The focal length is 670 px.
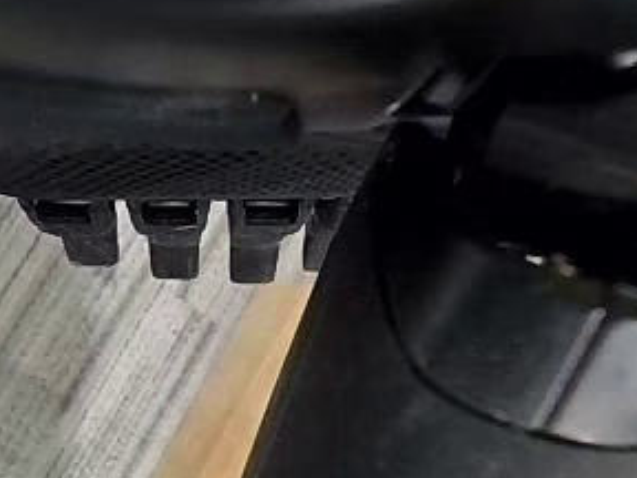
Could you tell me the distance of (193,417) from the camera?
595 millimetres

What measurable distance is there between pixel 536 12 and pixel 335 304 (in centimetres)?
3.2

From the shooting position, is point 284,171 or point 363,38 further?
point 284,171

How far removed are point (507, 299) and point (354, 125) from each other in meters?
0.021

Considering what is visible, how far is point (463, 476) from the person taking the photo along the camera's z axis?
66 mm

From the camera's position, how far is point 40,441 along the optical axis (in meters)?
0.531

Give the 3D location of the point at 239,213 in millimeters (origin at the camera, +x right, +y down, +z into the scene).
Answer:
(-19, -6, 160)

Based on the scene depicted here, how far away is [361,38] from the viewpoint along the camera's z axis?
0.174ft

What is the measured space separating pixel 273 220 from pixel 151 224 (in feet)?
0.107

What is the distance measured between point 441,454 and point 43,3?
53 mm

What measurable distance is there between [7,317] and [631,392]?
1.780 ft

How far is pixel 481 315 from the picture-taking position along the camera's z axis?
0.206 feet

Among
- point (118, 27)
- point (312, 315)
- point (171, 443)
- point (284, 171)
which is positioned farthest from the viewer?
point (171, 443)

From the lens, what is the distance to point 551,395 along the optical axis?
0.064m

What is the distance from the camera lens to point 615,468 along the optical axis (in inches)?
2.70

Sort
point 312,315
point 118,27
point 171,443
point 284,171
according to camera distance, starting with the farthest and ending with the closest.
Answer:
1. point 171,443
2. point 284,171
3. point 312,315
4. point 118,27

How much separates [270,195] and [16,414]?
0.502 meters

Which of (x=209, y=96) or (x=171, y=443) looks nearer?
(x=209, y=96)

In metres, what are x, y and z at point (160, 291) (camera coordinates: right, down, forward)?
(-0.143, 0.047, 0.592)

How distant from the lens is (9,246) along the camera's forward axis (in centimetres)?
52.8

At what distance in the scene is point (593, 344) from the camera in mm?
63

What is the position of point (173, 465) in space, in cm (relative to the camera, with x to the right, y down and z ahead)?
(-12.9, 20.5, 57.2)

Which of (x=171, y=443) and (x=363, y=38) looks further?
(x=171, y=443)
